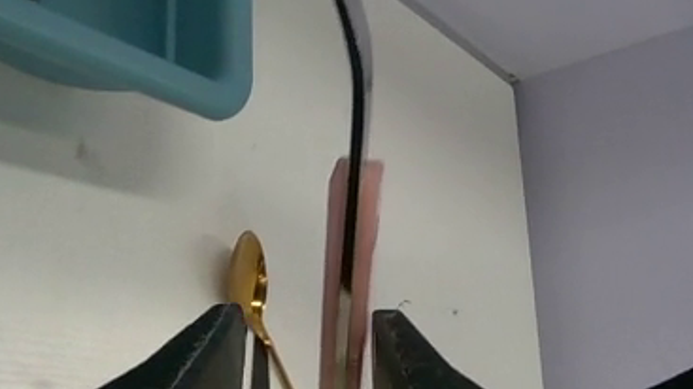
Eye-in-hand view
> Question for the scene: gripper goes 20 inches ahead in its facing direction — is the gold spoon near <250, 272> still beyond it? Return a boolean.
False
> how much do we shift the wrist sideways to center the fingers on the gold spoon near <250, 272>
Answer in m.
Left: 0.050 meters
